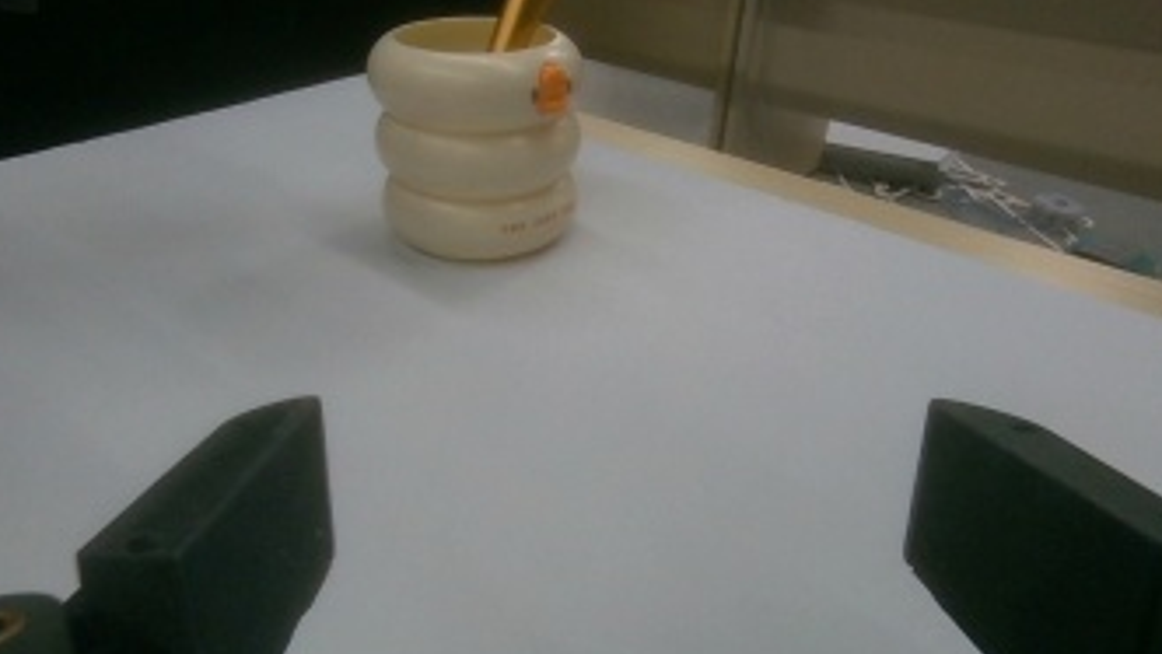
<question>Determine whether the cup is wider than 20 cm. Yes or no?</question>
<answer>No.</answer>
